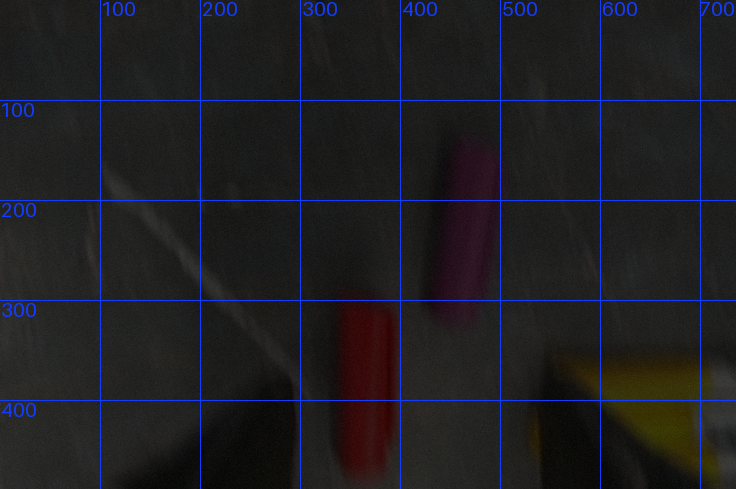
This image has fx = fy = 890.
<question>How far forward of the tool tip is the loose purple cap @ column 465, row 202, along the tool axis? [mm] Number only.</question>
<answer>62</answer>
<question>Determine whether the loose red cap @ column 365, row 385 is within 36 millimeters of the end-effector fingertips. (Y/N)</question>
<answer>N</answer>
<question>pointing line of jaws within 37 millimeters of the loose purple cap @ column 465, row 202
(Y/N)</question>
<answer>Y</answer>
